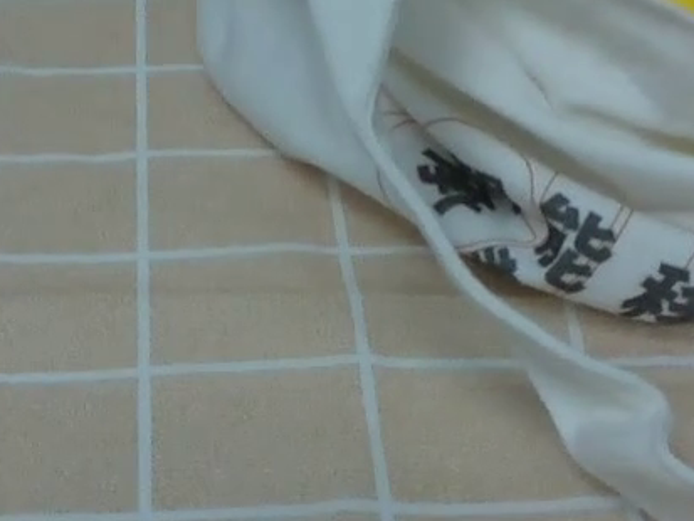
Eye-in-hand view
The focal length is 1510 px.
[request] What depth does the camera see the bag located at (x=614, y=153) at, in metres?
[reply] 0.33
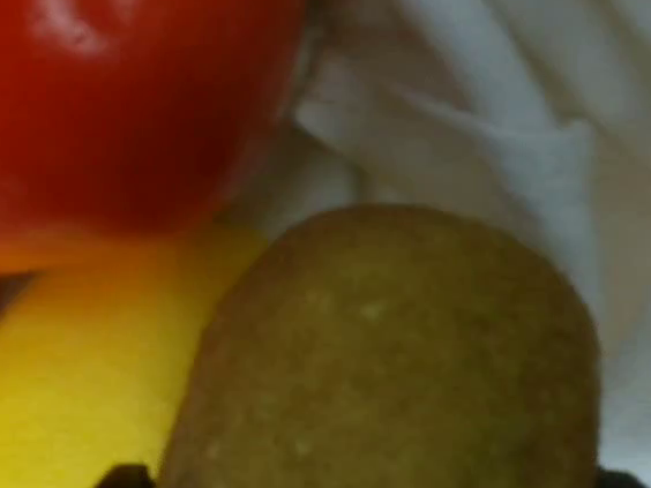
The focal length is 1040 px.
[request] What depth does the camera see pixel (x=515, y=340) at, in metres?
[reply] 0.10
